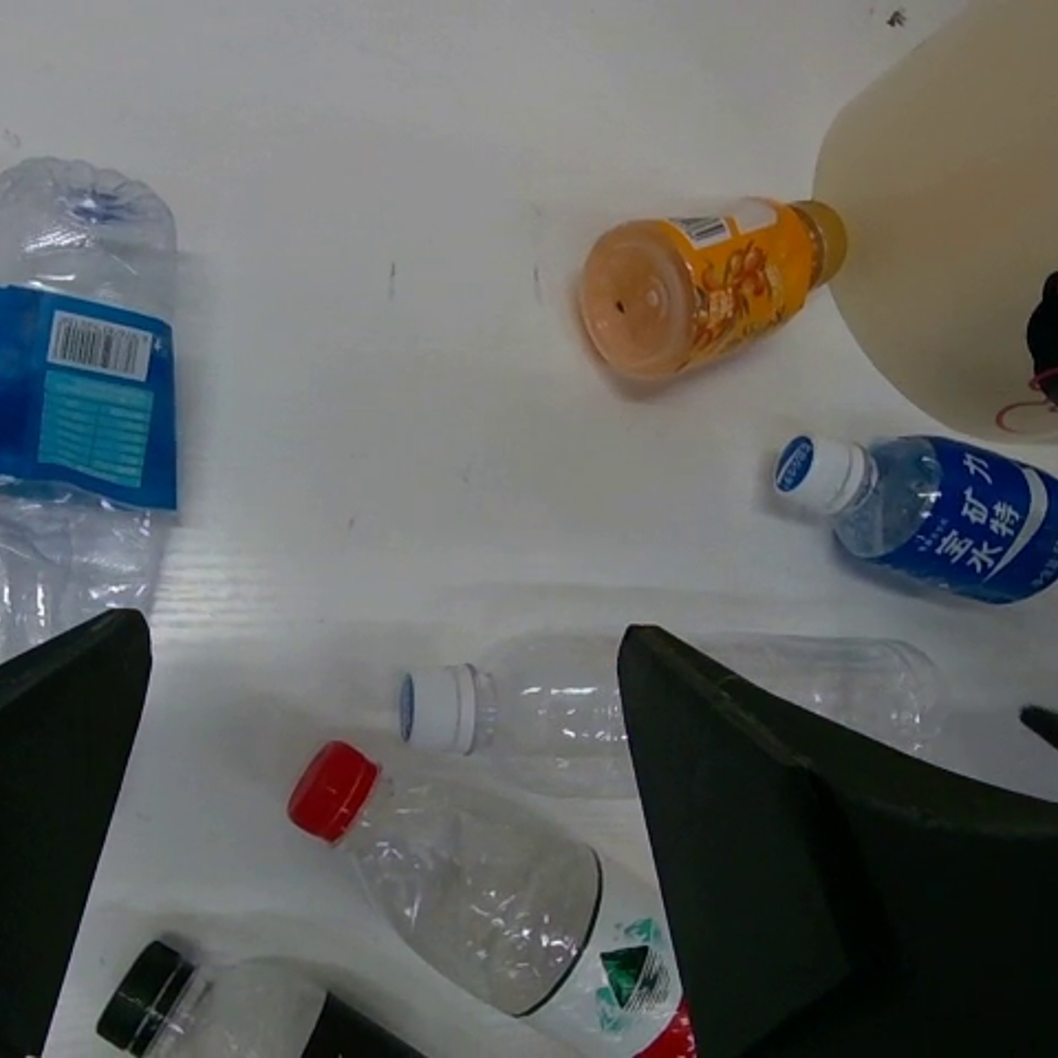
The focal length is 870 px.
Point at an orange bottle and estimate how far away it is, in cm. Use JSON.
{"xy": [682, 287], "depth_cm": 31.9}
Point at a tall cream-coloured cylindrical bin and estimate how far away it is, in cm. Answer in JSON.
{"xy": [970, 166], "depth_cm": 33.8}
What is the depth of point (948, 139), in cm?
34.6
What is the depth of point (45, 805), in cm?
10.9
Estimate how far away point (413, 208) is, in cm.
36.4
